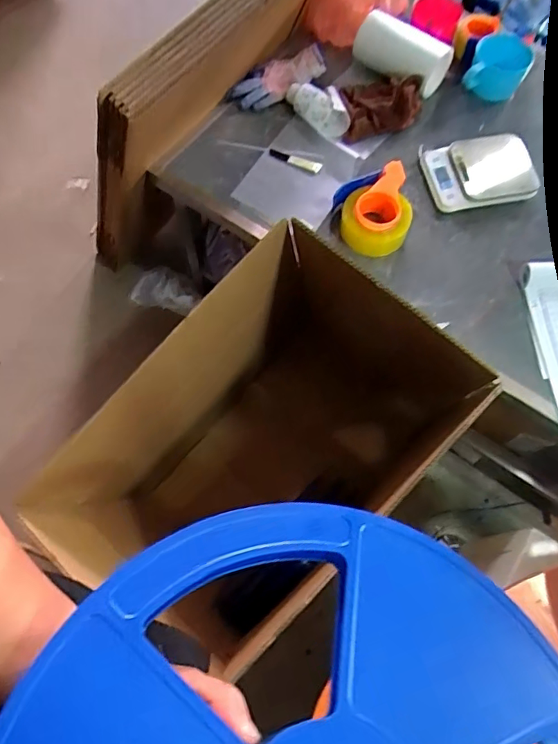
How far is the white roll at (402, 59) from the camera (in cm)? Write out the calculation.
Edges: (357, 30), (445, 77)
Actual span: about 20.2 cm
Span in the image = sqrt((445 - 357)^2 + (77 - 30)^2) = 100 px
Focal length: about 520 px
Depth = focal length * actual span / span in the image = 520 * 20.2 / 100 = 105.0 cm
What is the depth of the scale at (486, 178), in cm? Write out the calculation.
Edges: (425, 181), (532, 162)
Actual span: about 21.3 cm
Span in the image = sqrt((532 - 425)^2 + (181 - 162)^2) = 109 px
Depth = focal length * actual span / span in the image = 520 * 21.3 / 109 = 101.6 cm
